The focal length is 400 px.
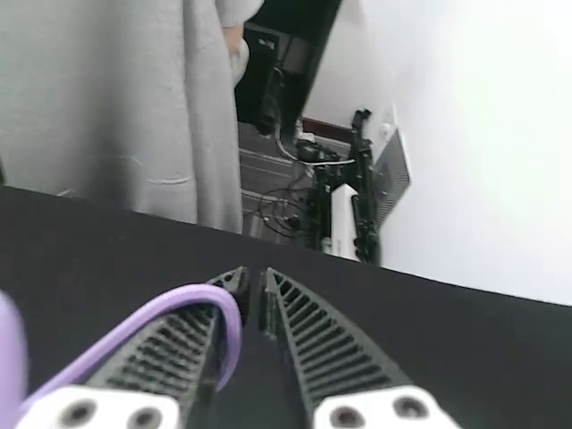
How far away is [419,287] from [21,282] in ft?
1.375

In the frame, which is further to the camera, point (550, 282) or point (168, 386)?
point (550, 282)

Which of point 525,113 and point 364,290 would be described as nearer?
point 364,290

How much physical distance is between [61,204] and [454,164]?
0.758 metres

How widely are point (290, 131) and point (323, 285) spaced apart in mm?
1429

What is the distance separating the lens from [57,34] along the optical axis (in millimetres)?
516

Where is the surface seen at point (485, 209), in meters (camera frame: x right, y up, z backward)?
(0.385, 0.000, -0.762)

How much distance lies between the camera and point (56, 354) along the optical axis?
0.353m

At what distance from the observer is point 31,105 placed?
55.2cm

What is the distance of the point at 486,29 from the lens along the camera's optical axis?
2.628 feet

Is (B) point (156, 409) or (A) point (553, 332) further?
(A) point (553, 332)

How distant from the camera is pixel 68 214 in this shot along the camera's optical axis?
0.446 meters

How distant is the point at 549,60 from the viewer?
0.636 meters

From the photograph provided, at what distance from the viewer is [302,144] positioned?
166.8cm

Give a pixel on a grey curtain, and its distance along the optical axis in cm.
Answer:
[135,107], 59.5 cm

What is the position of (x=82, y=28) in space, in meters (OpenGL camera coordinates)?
(-0.254, 0.234, -0.521)

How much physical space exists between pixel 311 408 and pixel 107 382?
42 millimetres

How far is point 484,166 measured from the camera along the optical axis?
2.550 feet
